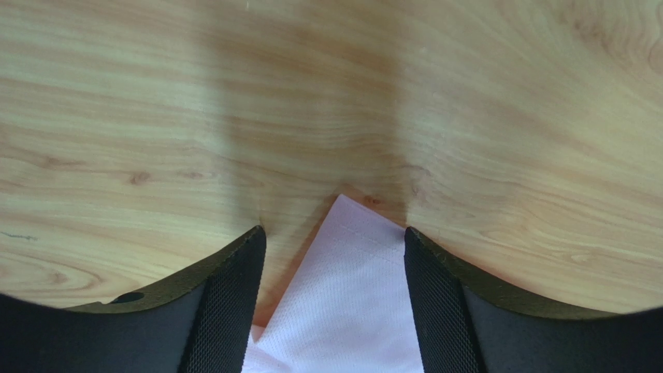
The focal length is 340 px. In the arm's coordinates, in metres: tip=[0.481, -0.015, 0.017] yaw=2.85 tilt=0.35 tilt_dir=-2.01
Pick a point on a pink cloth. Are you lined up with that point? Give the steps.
Pink cloth: pixel (339, 329)
Spot straight below the gripper: (334, 228)
Error right in the picture ≈ 0.003 m
Error up in the picture ≈ -0.069 m
Picture right, in the arm's axes = (cos(yaw), sin(yaw)) = (cos(2.85), sin(2.85)) = (-0.958, 0.287)
Picture up, in the arm's axes = (-sin(yaw), cos(yaw)) = (-0.287, -0.958)
Move = error right · picture right + error up · picture up = 0.003 · (-0.958, 0.287) + (-0.069) · (-0.287, -0.958) = (0.017, 0.067) m
Goal = tip + move = (0.481, -0.015) + (0.017, 0.067) = (0.498, 0.052) m
Distance to move = √(0.017² + 0.067²) = 0.069 m
Lined up (within 0.02 m)? 0.069 ≥ 0.02, so no
